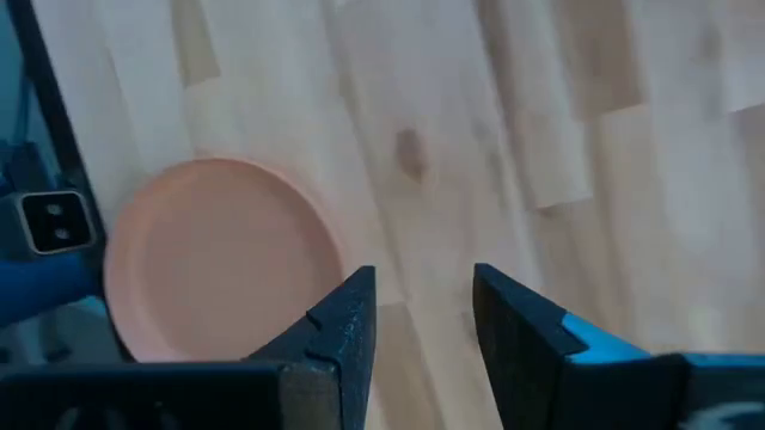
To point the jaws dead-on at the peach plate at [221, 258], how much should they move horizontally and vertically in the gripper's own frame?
5.5 inches left, 3.1 inches down.

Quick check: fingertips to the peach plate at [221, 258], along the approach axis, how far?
6.6 inches.

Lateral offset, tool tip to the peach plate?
5.5 inches left.

